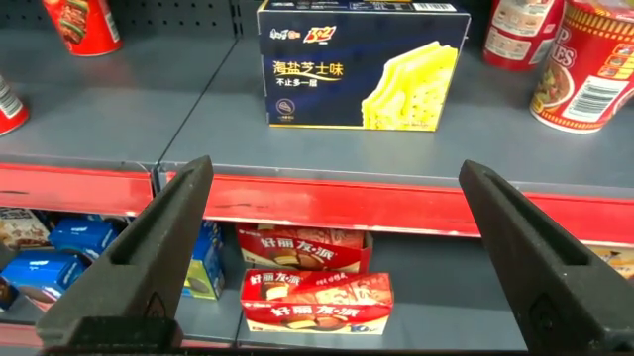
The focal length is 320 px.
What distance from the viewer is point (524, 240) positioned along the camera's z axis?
3.38 inches

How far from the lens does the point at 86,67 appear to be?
0.408m

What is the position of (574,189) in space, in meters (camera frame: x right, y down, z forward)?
(0.212, 0.010, 0.266)

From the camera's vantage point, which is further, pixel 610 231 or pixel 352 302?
pixel 352 302

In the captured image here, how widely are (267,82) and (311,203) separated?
0.376 ft

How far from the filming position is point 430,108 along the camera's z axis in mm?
308

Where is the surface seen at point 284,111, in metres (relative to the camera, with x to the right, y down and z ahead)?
(-0.031, -0.064, 0.309)

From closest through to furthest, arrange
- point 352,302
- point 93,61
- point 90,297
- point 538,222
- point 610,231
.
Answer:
point 90,297 < point 538,222 < point 610,231 < point 93,61 < point 352,302

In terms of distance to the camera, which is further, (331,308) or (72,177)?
(331,308)

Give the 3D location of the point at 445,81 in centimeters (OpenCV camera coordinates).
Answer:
(11.5, -8.7, 29.1)

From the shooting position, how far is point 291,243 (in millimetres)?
597

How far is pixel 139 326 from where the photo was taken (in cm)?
6.1

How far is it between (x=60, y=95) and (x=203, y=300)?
41.8cm

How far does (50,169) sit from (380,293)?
443mm

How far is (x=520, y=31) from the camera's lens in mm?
395

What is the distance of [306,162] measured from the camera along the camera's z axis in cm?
28.3

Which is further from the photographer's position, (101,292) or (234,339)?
(234,339)

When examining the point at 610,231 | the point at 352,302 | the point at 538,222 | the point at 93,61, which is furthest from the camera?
the point at 352,302

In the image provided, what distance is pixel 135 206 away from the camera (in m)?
0.285

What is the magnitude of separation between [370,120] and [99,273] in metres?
0.276

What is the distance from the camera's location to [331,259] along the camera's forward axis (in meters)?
0.601

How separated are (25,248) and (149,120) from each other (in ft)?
1.900

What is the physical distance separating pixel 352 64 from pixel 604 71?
0.214 metres
